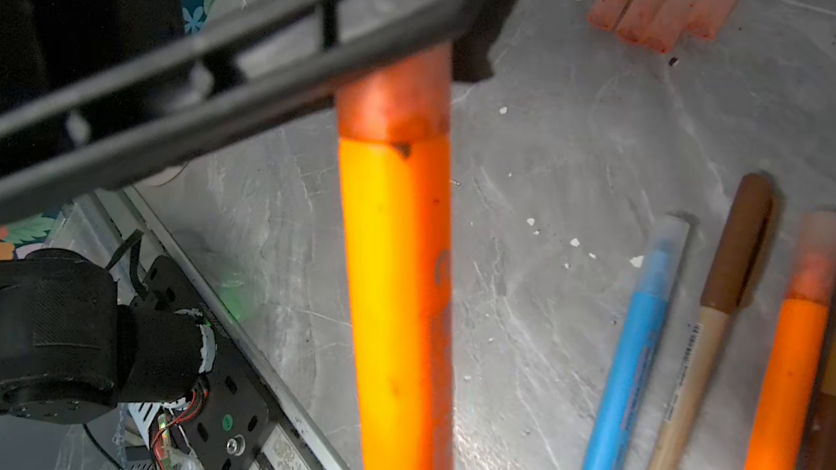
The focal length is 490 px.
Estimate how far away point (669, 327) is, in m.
0.228
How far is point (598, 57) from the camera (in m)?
0.271
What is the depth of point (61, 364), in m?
0.270
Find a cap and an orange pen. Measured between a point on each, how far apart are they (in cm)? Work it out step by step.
Cap: pixel (743, 247), depth ≈ 21.0 cm
Orange pen: pixel (782, 410), depth ≈ 19.1 cm
Gap across the image ≈ 6.0 cm
Depth gap = 21.0 - 19.1 = 1.9 cm
Distance = √(gap across the image² + depth gap²) = √(6.0² + 1.9²) = 6.3 cm
